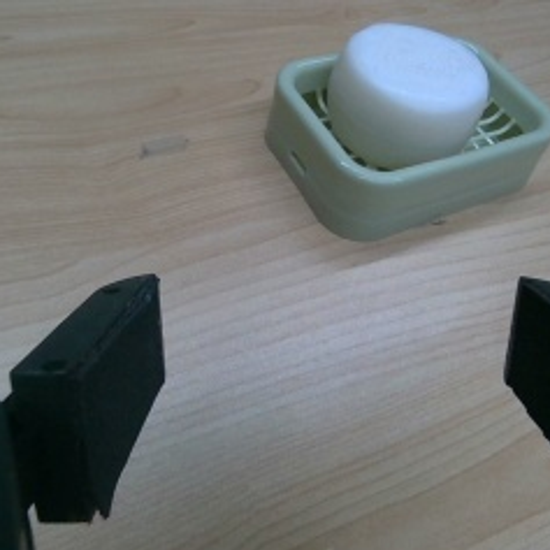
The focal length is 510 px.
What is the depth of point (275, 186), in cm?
22.9
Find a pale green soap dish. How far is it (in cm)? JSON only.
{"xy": [372, 203], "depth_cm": 20.1}
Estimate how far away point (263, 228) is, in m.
0.214
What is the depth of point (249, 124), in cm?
25.0
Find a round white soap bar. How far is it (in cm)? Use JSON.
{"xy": [409, 82], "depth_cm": 20.0}
